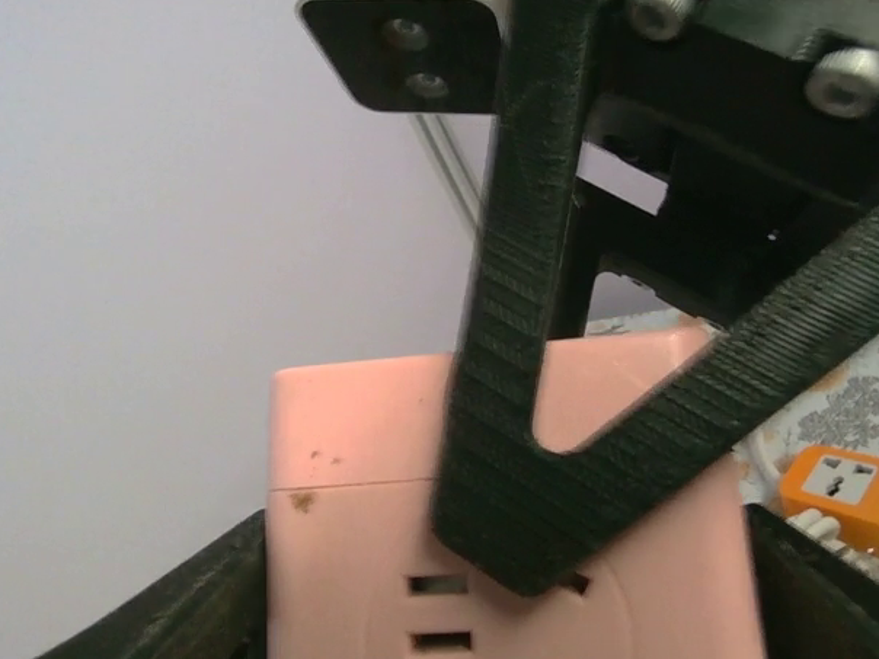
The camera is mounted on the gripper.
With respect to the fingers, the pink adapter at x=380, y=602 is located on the left.
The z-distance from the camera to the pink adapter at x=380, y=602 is 7.6 cm.
